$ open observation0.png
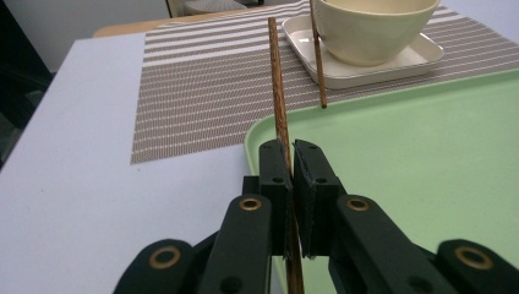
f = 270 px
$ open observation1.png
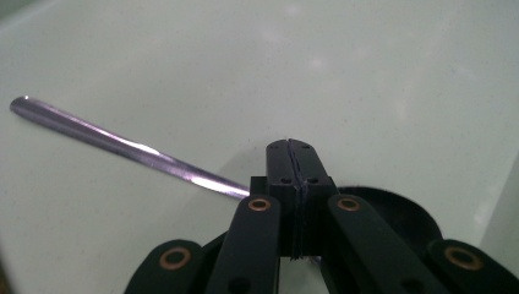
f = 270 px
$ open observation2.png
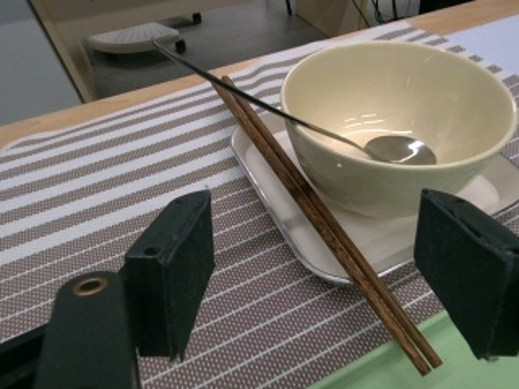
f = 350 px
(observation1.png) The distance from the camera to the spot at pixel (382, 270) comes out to 4.9 cm.
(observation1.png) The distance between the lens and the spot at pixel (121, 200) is 11.0 cm.
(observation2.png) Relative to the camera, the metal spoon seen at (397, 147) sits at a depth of 22.5 cm.
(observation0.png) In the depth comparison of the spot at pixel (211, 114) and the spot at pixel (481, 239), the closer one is the spot at pixel (481, 239).
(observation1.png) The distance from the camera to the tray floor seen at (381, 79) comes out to 14.0 cm.
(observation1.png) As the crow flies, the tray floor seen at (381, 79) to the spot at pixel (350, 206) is 9.5 cm.
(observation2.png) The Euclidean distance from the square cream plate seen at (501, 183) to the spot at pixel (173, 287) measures 21.7 cm.
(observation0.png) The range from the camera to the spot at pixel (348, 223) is 6.3 cm.
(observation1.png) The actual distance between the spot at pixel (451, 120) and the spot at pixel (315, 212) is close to 10.1 cm.
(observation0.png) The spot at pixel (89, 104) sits 26.7 cm from the camera.
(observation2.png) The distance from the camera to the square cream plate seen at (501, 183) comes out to 21.0 cm.
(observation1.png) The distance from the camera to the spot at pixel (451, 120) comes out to 13.1 cm.
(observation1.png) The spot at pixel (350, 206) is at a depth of 7.1 cm.
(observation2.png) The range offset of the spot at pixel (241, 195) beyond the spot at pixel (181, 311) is 15.3 cm.
